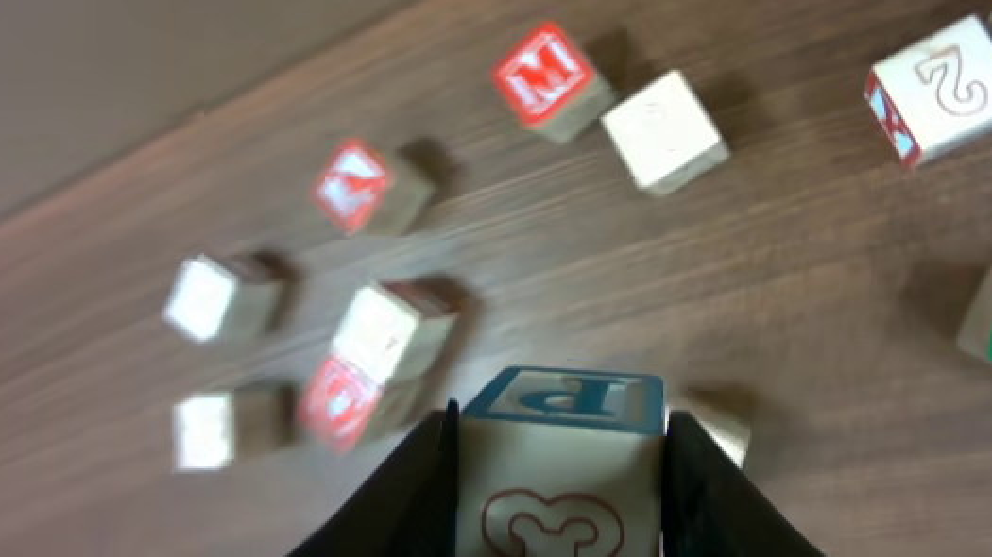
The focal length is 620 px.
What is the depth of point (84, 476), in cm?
34.5
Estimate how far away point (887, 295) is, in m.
0.208
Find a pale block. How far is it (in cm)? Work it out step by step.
Location: (662, 129)
Edges: (623, 161), (704, 111)
Apparent size = √((704 - 623)² + (161 - 111)²) = 95 px
Real size ≈ 3.1 cm
Distance from the camera = focal length · real size / apparent size = 620 · 3.1 / 95 = 20.2 cm
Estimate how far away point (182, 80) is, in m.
0.304
